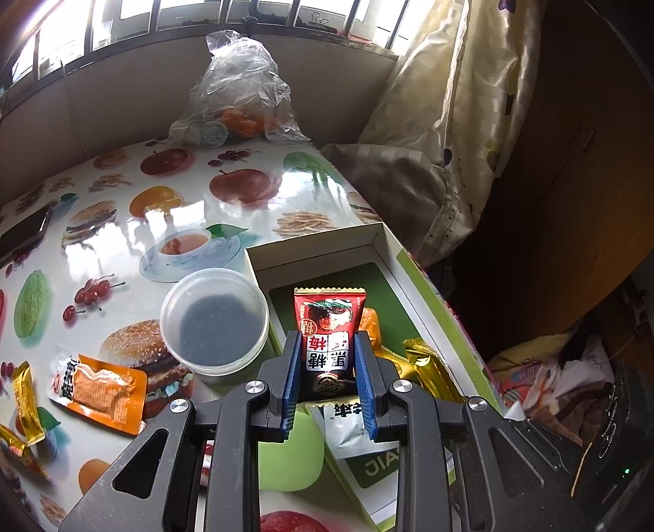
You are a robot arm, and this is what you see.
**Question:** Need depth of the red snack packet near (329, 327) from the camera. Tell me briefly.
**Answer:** Close to 12.0 centimeters.

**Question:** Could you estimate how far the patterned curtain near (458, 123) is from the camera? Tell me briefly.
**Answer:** 41.7 centimeters.

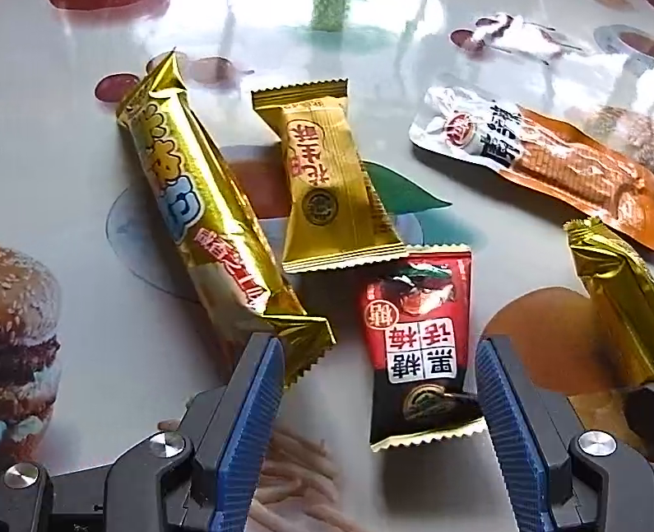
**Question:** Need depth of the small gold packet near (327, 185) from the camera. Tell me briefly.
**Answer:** Close to 15.9 centimeters.

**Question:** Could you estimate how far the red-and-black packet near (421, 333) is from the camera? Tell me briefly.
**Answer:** 14.4 centimeters.

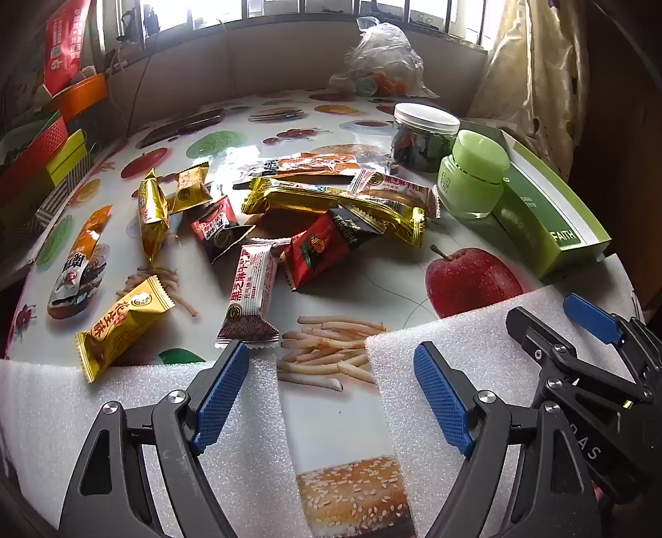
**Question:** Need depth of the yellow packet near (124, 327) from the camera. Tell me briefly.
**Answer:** Close to 11.3 centimeters.

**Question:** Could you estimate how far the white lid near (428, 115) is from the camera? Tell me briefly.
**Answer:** 20.0 centimeters.

